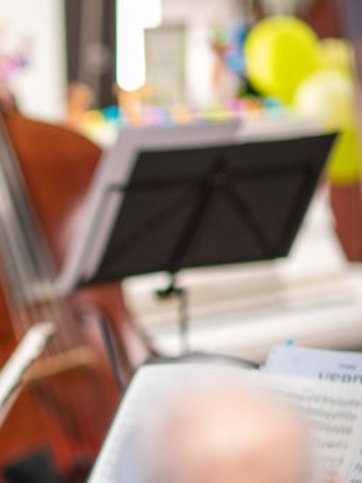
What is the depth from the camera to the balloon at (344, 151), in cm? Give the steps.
Edge pixels: (347, 125), (346, 183)
Actual span across the line of sight ≈ 23.0 cm
Apparent span = √((347 - 346)² + (183 - 125)²) = 58 px
Focal length ≈ 2790 px
Depth = focal length · actual span / apparent span = 2790 · 23.0 / 58 = 1106.4 cm
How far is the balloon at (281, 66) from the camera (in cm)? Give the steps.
Edge pixels: (286, 15), (286, 105)
Actual span across the line of sight ≈ 34.5 cm
Apparent span = 105 - 15 = 90 px
Depth = focal length · actual span / apparent span = 2790 · 34.5 / 90 = 1069.5 cm
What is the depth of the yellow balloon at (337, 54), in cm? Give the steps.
Edge pixels: (344, 39), (344, 72)
Actual span across the line of sight ≈ 13.1 cm
Apparent span = 72 - 39 = 33 px
Depth = focal length · actual span / apparent span = 2790 · 13.1 / 33 = 1107.5 cm
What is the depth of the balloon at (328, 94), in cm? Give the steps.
Edge pixels: (294, 99), (355, 99)
Actual span across the line of sight ≈ 22.7 cm
Apparent span = 355 - 294 = 61 px
Depth = focal length · actual span / apparent span = 2790 · 22.7 / 61 = 1038.2 cm
